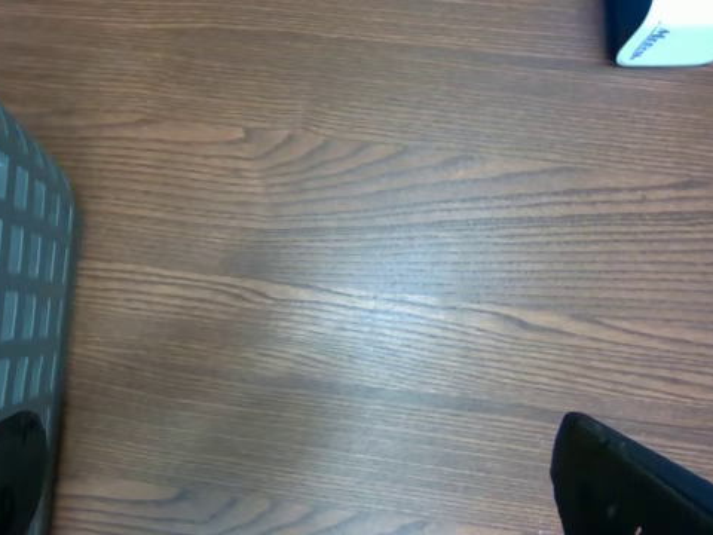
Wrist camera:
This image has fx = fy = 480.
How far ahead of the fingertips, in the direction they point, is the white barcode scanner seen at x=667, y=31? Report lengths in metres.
0.324 m.
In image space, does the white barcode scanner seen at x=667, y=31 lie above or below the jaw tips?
Above.
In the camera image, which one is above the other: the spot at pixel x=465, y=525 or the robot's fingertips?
The robot's fingertips.
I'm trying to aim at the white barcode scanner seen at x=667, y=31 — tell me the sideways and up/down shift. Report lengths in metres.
0.278 m to the right, 0.074 m up.
